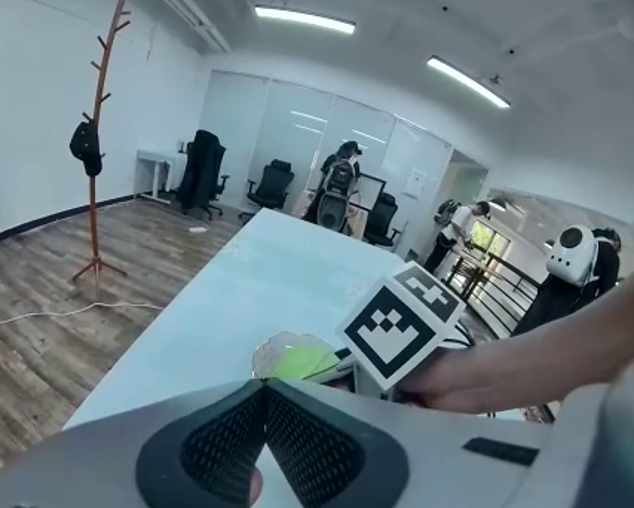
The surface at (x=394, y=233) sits 3.76 m from the camera.
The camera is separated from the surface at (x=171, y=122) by 2.56 m.
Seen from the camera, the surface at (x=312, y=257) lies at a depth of 0.74 m.
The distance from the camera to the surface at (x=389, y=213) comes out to 3.74 m.
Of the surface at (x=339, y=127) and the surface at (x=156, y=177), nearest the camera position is the surface at (x=156, y=177).
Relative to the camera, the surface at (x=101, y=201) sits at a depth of 1.84 m.
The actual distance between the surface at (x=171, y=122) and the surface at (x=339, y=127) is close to 2.56 m.
